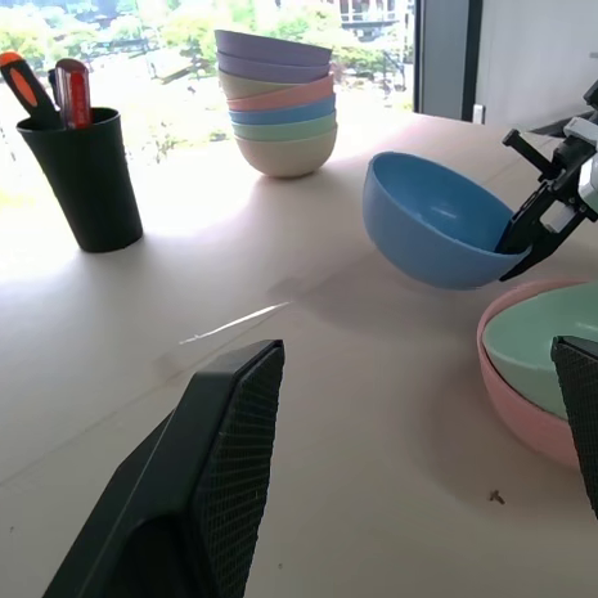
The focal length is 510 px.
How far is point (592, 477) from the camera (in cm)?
8.7
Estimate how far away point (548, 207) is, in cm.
32.8
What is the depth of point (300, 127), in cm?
56.2
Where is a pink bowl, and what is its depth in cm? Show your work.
Pixel: (300, 95)
Edges: (231, 110), (332, 86)
Apparent span = sqrt((332 - 231)**2 + (110 - 86)**2) = 104 px
True span ~ 11.4 cm
Distance = focal length * true span / apparent span = 510 * 11.4 / 104 = 55.9 cm
